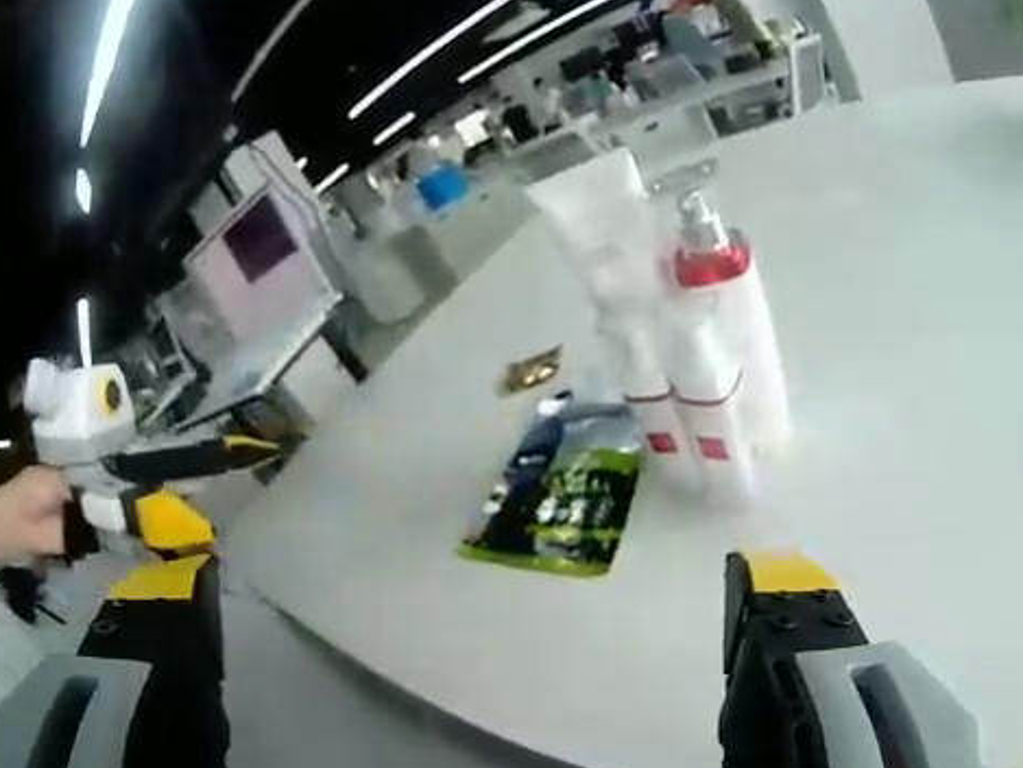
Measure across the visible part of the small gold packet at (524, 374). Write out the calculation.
Physical span ~ 6.6 cm
Endpoints: (502, 383), (559, 362)
Apparent span = sqrt((559 - 502)**2 + (383 - 362)**2) = 61 px
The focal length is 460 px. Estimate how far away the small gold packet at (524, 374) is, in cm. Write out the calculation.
Distance from the camera = focal length * physical span / apparent span = 460 * 6.6 / 61 = 49.8 cm
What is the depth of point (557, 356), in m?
0.477
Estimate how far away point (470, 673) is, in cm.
21.7
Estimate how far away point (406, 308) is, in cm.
386.2
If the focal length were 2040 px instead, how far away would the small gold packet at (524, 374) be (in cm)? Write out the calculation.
Distance from the camera = focal length * physical span / apparent span = 2040 * 6.6 / 61 = 220.7 cm
